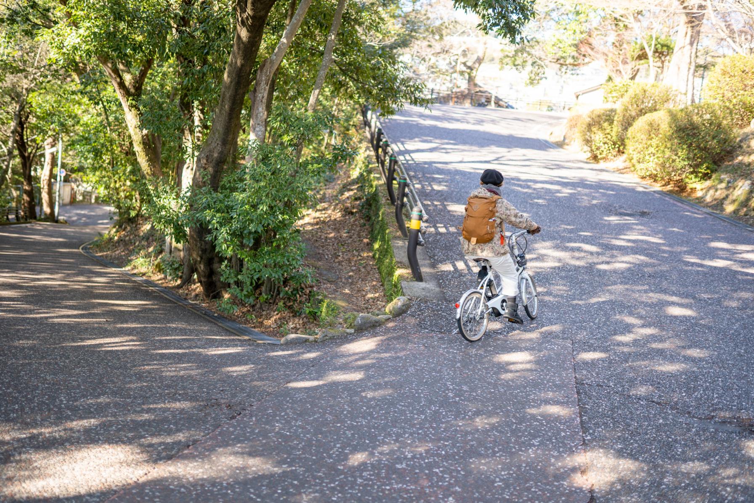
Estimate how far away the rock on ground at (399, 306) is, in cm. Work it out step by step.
Opposite edges: (387, 314), (408, 298)
Physical size ≈ 35.4 cm
Size in pixels = √((408 − 387)² + (314 − 298)²) = 26 px
Focal length ≈ 570 px
Depth = focal length × physical size / size in pixels = 570 × 35.4 / 26 = 776.1 cm
